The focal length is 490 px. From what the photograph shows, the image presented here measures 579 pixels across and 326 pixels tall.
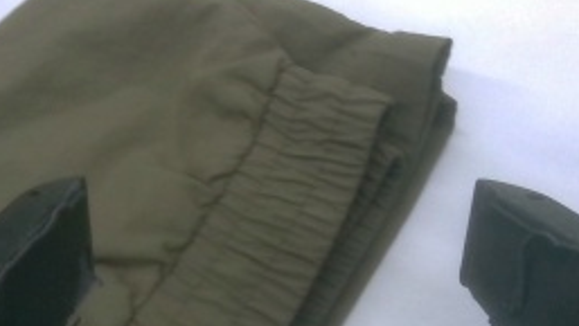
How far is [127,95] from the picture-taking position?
0.233 metres

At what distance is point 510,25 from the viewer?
0.784ft

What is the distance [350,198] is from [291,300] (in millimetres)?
38

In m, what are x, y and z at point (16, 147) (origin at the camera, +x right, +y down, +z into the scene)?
(-0.131, -0.008, 0.222)

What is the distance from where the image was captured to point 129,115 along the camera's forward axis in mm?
224

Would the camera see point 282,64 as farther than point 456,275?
Yes

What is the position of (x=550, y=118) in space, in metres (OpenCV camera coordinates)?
(0.102, -0.018, 0.207)

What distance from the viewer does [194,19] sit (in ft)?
0.746

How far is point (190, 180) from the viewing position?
0.603 ft

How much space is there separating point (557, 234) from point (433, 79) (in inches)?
4.36

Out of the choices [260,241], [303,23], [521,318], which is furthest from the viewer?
[303,23]

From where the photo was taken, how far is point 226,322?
152mm

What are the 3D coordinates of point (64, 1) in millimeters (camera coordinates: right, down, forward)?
(-130, -94, 270)

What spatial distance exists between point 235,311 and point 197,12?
0.464ft

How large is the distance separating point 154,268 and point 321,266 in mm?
58

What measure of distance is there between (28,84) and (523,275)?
23.8 cm

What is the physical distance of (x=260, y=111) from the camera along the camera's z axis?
19.2 centimetres

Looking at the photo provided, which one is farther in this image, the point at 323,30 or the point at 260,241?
the point at 323,30

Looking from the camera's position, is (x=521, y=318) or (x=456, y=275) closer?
(x=521, y=318)

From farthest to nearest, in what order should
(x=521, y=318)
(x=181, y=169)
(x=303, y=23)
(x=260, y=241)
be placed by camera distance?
(x=303, y=23)
(x=181, y=169)
(x=260, y=241)
(x=521, y=318)

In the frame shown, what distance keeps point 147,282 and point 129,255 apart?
1.3cm

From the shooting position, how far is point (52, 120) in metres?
0.231

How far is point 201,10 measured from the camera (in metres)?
0.226
